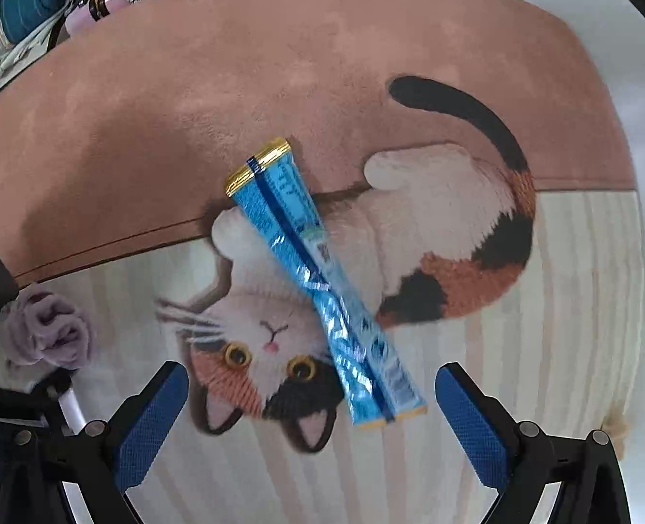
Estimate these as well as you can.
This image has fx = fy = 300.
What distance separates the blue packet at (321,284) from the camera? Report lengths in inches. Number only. 6.5
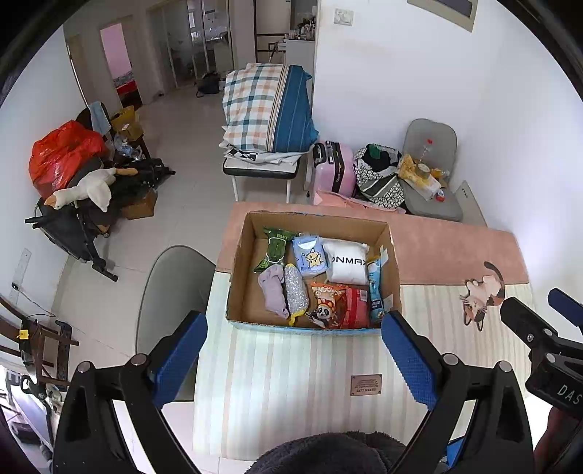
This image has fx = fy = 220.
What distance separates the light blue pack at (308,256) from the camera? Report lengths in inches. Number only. 21.1
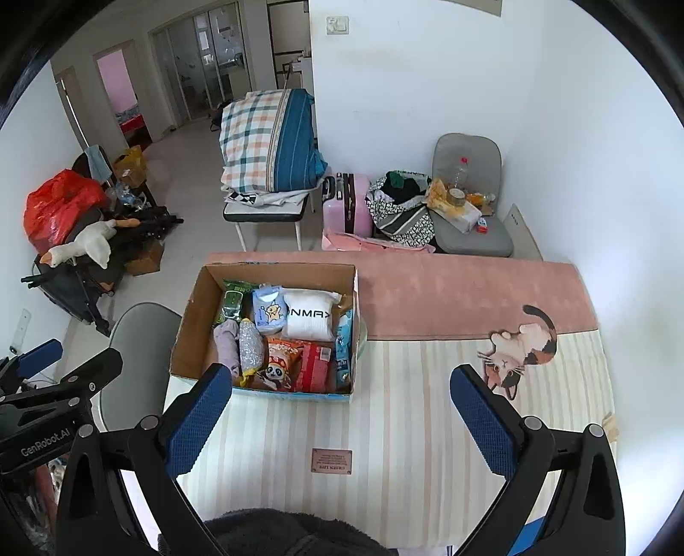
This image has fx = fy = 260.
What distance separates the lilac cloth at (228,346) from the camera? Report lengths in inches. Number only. 19.0
